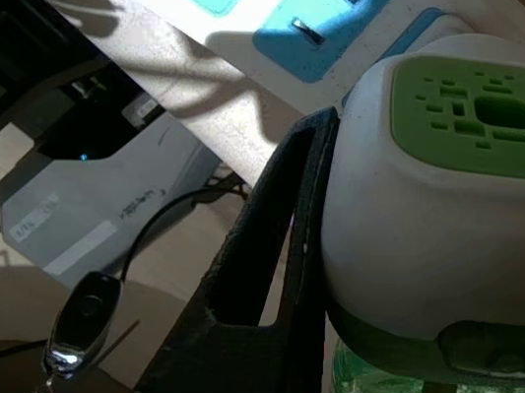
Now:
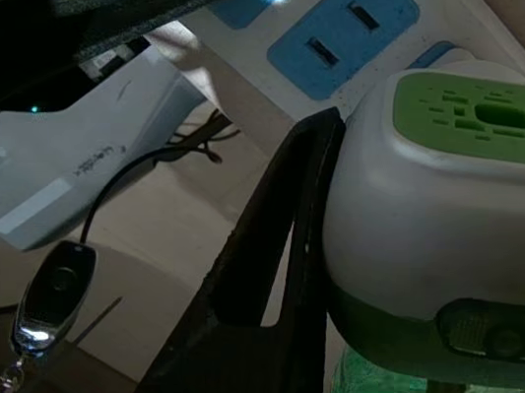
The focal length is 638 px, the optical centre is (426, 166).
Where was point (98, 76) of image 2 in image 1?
[141, 124]
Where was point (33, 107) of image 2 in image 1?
[82, 155]
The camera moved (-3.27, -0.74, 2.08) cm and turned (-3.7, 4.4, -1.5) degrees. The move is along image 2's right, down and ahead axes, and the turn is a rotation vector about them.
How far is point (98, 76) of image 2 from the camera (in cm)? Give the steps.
In image 1: (141, 124)
Lens distortion: small
With the camera's turn undone = (141, 124) rotated by (3.7, -4.4, 1.5) degrees = (80, 71)
Disparity in x = 80 − 98 = -18 px
Pixels from centre = 80 − 426 = -346 px
Depth = (focal length × move right − pixels from centre × move ahead) ÷ disparity = (638 × (-3.27) − (-346) × 2.08) ÷ (-18) = (-2086.26 − (-719.68)) ÷ (-18) = -1366.58 ÷ (-18) = 75.9 cm
